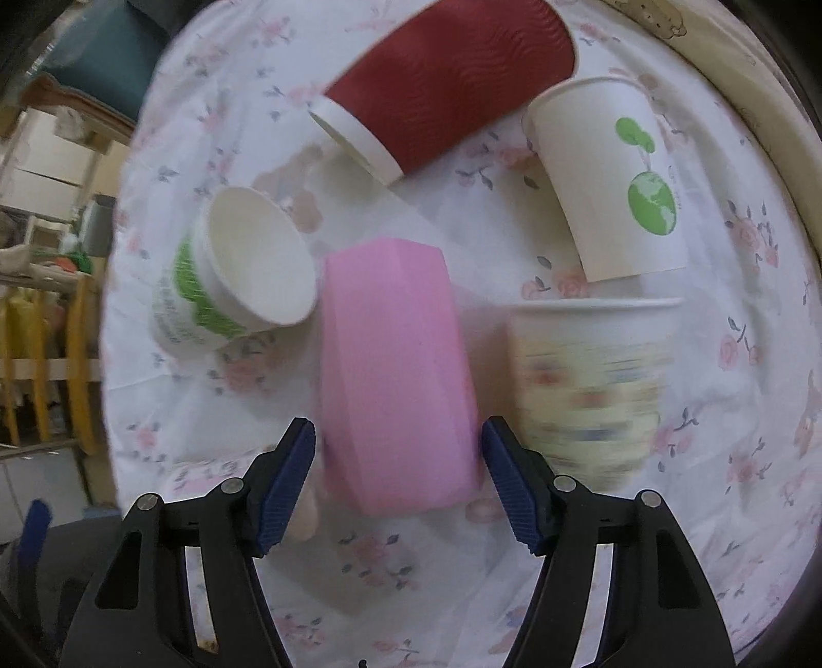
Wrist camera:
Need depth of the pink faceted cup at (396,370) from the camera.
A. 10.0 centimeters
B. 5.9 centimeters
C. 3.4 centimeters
A. 10.0 centimeters
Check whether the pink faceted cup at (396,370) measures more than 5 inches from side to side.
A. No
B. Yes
A. No
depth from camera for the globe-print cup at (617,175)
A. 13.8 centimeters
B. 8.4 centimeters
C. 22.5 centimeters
B. 8.4 centimeters
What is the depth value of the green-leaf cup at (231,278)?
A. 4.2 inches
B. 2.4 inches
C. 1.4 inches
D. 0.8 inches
A. 4.2 inches
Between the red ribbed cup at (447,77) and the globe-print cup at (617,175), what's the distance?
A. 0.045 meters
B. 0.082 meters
B. 0.082 meters
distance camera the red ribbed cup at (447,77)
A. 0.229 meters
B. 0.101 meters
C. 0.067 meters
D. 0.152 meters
B. 0.101 meters
